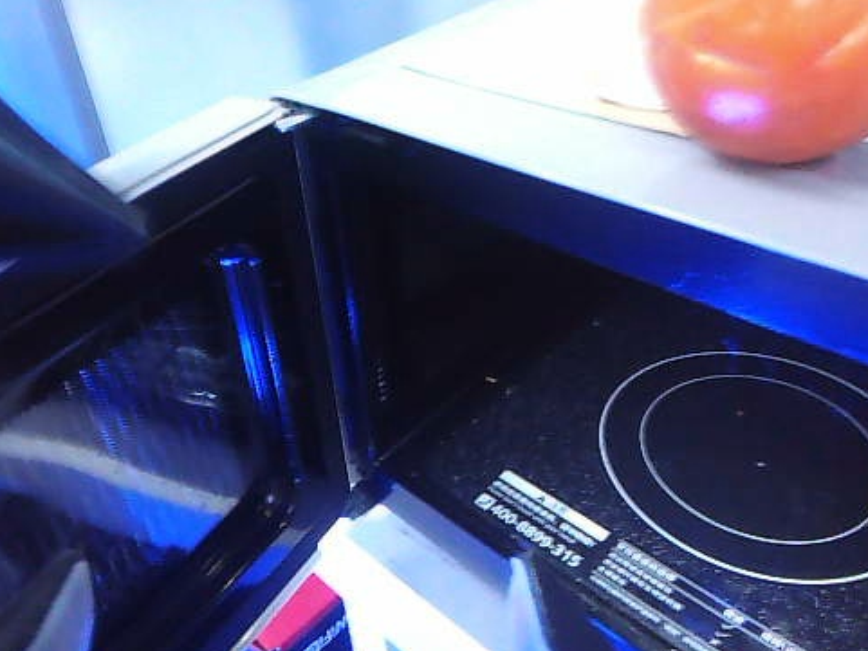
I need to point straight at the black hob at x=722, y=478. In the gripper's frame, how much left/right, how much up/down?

Right by 180 mm, then down by 241 mm.

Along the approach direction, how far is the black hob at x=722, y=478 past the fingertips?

About 236 mm.

